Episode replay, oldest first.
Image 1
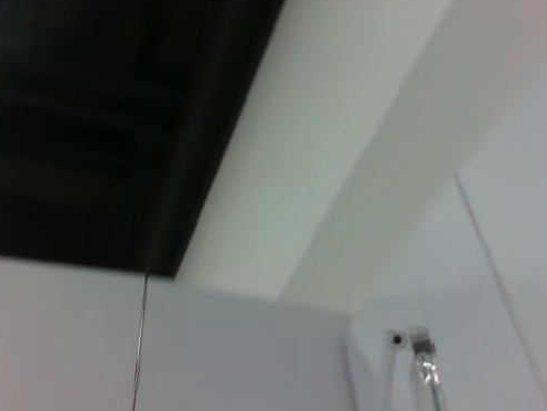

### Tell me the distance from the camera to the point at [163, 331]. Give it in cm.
108

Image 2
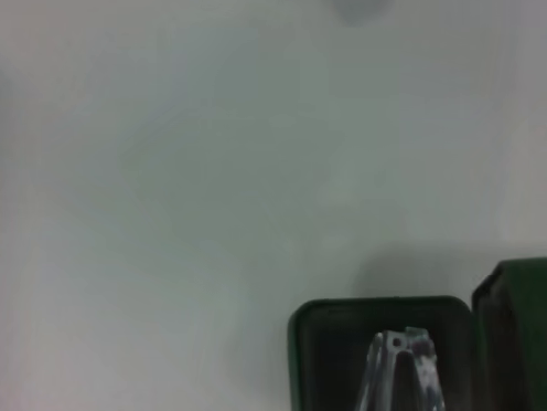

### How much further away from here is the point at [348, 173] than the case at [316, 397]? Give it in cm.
5

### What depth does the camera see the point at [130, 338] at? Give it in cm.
25

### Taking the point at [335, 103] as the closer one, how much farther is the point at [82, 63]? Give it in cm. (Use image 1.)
115

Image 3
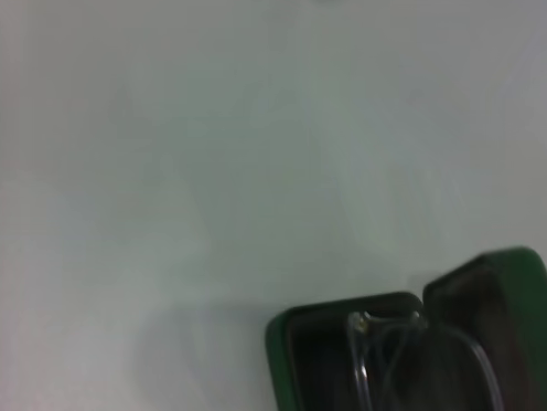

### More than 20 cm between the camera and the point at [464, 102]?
Yes.

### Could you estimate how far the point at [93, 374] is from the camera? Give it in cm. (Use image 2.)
24

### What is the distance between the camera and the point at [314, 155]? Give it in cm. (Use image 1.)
214

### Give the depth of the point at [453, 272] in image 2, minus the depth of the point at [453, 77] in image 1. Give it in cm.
-116

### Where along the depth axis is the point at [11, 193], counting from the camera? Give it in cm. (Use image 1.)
370

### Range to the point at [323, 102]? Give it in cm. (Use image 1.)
215

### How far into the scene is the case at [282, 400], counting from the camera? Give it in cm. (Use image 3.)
24

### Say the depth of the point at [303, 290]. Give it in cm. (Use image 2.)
26

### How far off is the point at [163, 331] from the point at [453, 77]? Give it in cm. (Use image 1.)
82

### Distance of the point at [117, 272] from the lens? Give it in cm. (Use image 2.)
26

